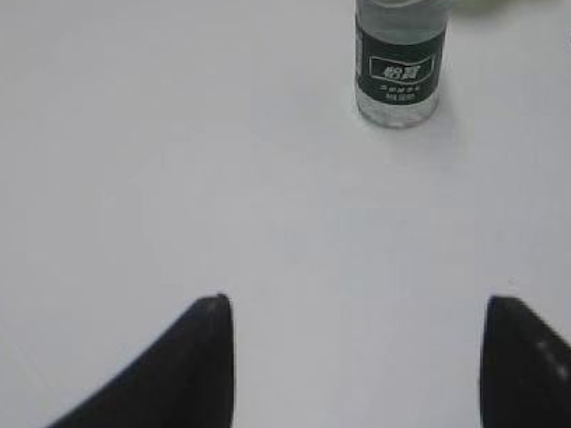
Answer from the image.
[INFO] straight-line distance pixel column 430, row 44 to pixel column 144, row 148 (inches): 8
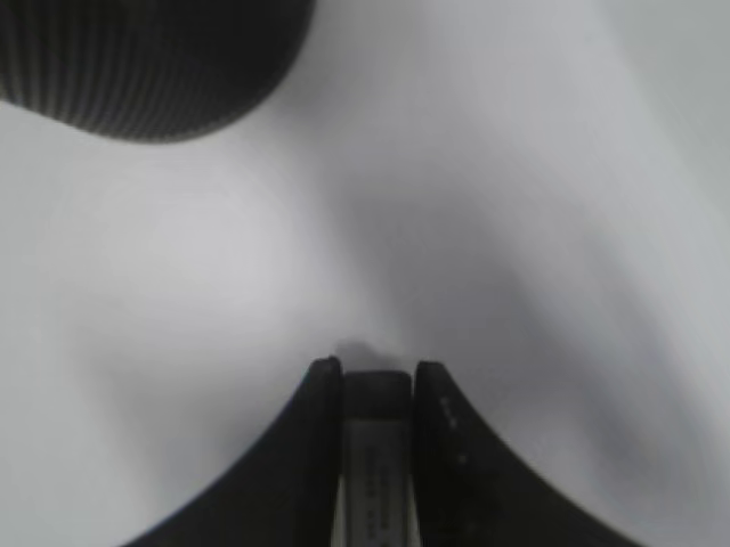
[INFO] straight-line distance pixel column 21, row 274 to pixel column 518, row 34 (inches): 5
